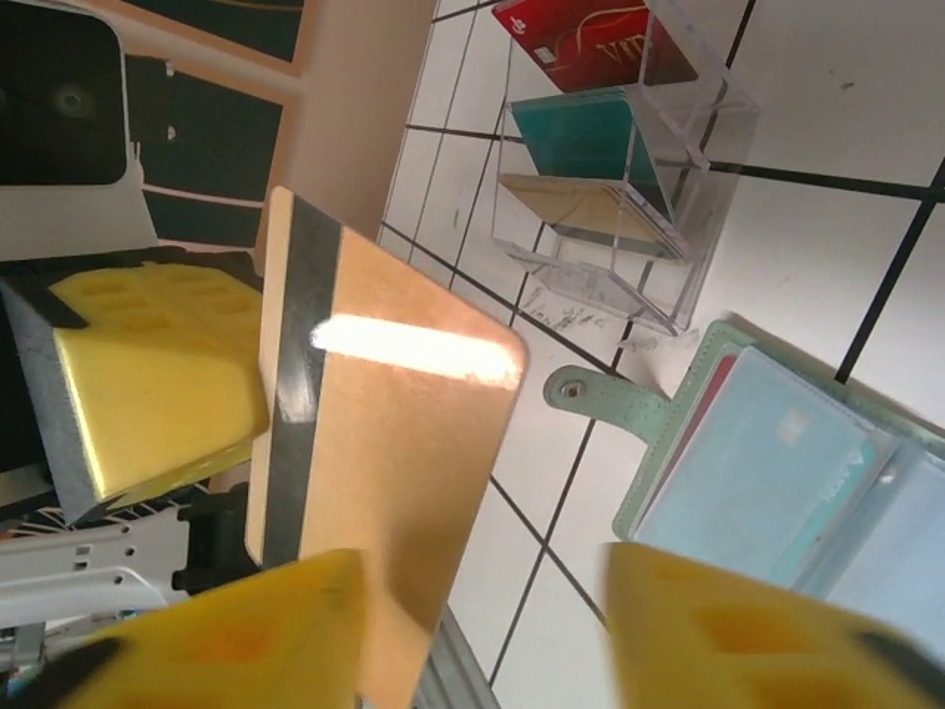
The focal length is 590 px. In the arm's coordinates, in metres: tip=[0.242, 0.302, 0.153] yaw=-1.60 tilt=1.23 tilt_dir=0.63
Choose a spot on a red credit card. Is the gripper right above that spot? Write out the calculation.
Red credit card: at (585, 43)
Where the gripper would land: (484, 576)
Offset right in the image ≈ -0.041 m, after correcting for the viewing angle (in raw pixels, the point is right of the landing spot)
Offset up in the image ≈ 0.204 m
Image right, in the arm's axes = (cos(yaw), sin(yaw)) = (cos(-1.60), sin(-1.60)) = (-0.029, -1.000)
Image up, in the arm's axes = (-sin(yaw), cos(yaw)) = (1.000, -0.029)
Move = offset right × image right + offset up × image up = -0.041 × (-0.029, -1.000) + 0.204 × (1.000, -0.029) = (0.205, 0.035) m
New position = tip + move = (0.242, 0.302) + (0.205, 0.035) = (0.447, 0.337) m
Distance to move = √(0.205² + 0.035²) = 0.208 m
Lined up (within 0.02 m)? 0.208 ≥ 0.02, so no
